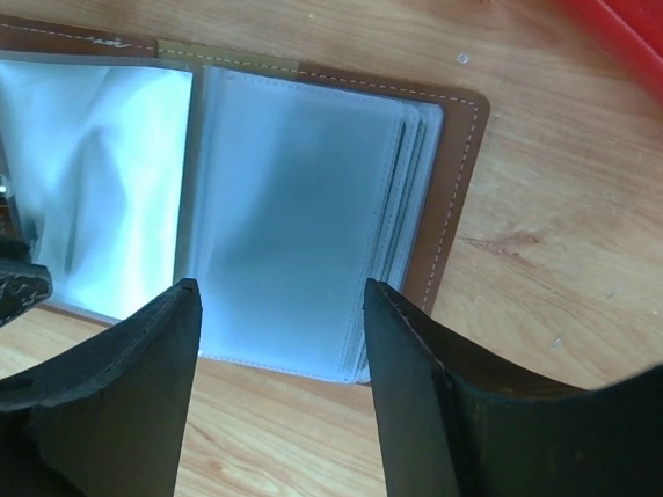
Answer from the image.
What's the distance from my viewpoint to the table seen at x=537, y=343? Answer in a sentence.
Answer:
Looking through the camera, the table seen at x=537, y=343 is about 17.7 cm away.
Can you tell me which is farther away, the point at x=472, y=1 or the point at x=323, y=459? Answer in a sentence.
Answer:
Measured from the camera, the farther of the point at x=472, y=1 and the point at x=323, y=459 is the point at x=323, y=459.
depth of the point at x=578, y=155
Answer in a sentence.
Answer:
Seen from the camera, the point at x=578, y=155 lies at a depth of 15.6 cm.
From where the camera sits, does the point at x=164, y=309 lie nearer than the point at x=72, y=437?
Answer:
Nope.
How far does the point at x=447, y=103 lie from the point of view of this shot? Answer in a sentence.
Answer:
The range from the camera to the point at x=447, y=103 is 15.2 cm.
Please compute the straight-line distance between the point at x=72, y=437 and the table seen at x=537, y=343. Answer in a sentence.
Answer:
The distance separating the point at x=72, y=437 and the table seen at x=537, y=343 is roughly 15.6 cm.
